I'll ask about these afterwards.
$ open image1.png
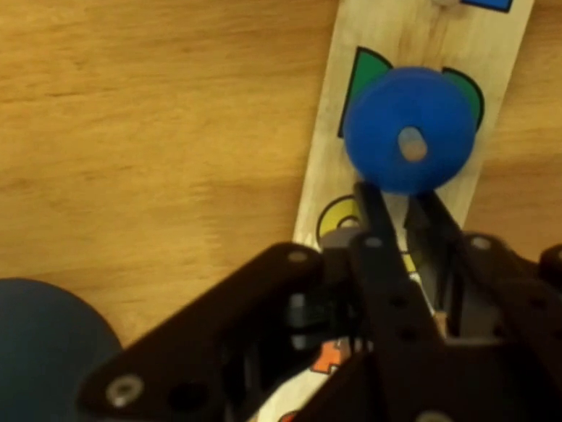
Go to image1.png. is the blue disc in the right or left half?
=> Right.
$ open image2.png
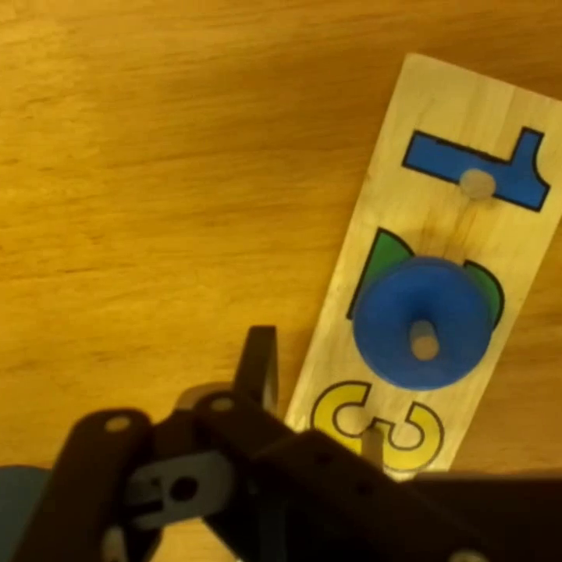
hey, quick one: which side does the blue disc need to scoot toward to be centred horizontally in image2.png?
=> Left.
